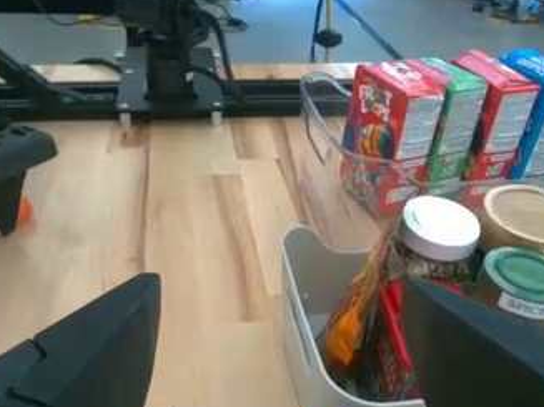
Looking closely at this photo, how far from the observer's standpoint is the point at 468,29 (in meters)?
3.815

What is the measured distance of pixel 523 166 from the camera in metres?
0.506

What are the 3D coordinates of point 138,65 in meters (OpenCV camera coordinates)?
(-0.178, -0.184, 0.708)

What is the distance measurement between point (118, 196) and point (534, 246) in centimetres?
35.5

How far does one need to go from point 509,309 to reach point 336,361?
0.330ft

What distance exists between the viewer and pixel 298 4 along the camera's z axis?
4.052 meters

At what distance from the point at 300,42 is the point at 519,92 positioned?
3.032m

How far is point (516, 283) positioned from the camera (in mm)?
277

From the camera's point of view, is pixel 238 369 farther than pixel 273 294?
No

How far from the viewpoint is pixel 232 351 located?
0.364 m

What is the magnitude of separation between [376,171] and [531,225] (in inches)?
7.15

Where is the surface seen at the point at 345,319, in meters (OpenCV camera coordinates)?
(0.041, 0.066, 0.310)

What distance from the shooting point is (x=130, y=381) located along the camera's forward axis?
0.085 metres

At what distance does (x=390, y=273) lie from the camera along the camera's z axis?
1.027 ft

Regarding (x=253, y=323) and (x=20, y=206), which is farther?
(x=20, y=206)

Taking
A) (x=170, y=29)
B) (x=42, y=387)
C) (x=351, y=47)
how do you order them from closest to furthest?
1. (x=42, y=387)
2. (x=170, y=29)
3. (x=351, y=47)

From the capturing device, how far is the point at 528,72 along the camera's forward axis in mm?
483

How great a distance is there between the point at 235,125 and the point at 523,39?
3.677 m

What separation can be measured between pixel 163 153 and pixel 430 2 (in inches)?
170.13

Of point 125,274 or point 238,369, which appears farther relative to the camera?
point 125,274

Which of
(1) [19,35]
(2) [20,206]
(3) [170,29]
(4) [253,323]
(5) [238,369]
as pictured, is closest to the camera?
(5) [238,369]

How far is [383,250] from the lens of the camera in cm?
31.7

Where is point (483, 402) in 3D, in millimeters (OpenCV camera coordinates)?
(30, 29, 79)
